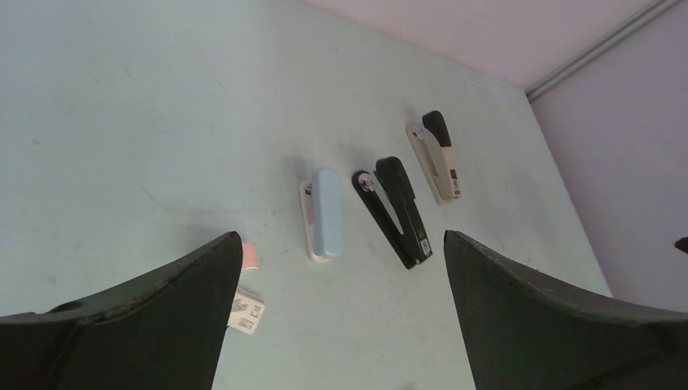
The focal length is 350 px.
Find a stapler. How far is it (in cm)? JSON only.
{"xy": [388, 197], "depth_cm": 45.7}
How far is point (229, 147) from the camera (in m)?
0.416
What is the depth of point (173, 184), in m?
0.364
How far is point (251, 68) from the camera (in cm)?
48.2
